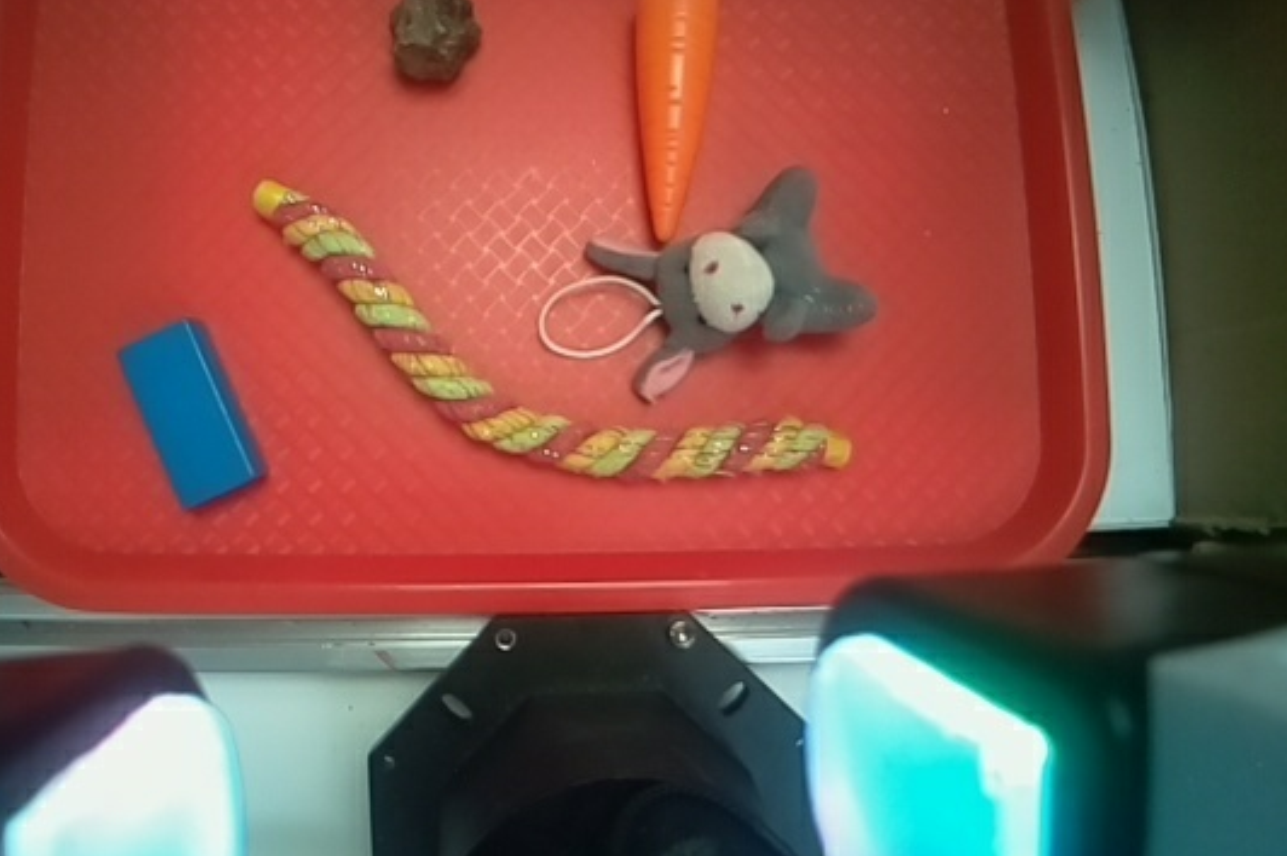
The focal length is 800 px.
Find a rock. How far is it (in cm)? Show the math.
Position in the image: (431, 30)
Opposite edges: (390, 30), (480, 30)
Span in pixels = 480 - 390 = 90 px
Physical span: about 3.3 cm
Depth = focal length * physical span / span in pixels = 800 * 3.3 / 90 = 29.3 cm
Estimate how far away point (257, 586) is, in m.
0.278
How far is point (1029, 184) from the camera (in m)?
0.300
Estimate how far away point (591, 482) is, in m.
0.292
